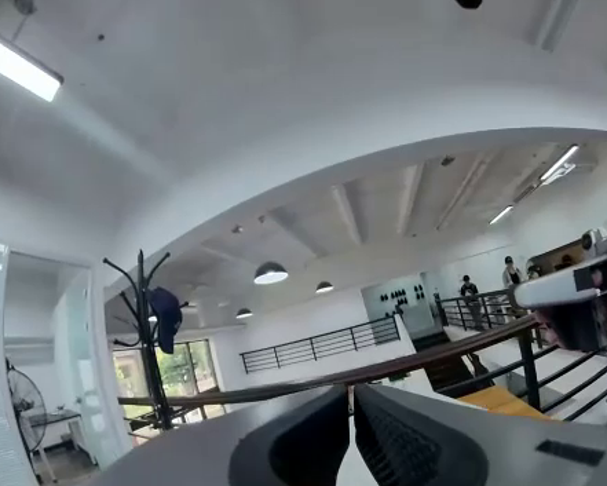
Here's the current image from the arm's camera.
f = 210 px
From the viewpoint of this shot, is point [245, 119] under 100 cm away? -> No
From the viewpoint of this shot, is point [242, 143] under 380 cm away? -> Yes
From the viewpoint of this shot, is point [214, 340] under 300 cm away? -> No
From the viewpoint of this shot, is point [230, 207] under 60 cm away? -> No
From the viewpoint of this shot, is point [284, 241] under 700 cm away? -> Yes
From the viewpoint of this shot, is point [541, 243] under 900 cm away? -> Yes
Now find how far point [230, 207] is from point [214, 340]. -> That's roughly 619 cm.
